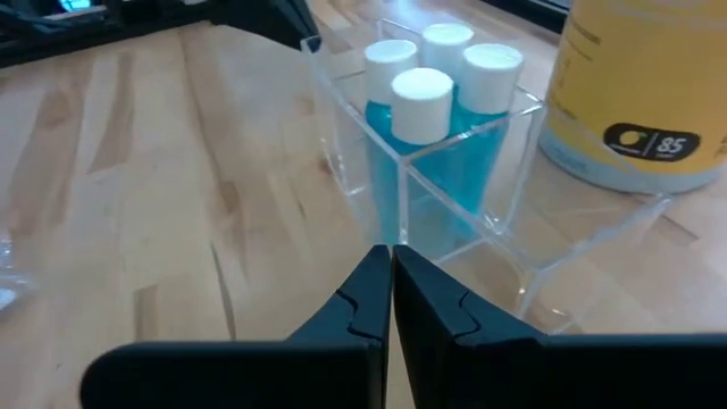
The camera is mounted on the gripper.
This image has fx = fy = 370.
Depth reading at the surface at column 638, row 19? Measure in centimetres. 16.0cm
Where along the depth axis is the surface at column 166, row 249, counting from the camera? Measure in centimetres. 21.5cm
Give me the depth of the surface at column 212, row 166. Measure in centimetres. 26.6cm
Work out how far the surface at column 41, row 337 is from the camera's viewpoint. Measure in centimetres. 18.2cm
Given 40cm, is the surface at column 573, row 69 nearer the camera than that? Yes
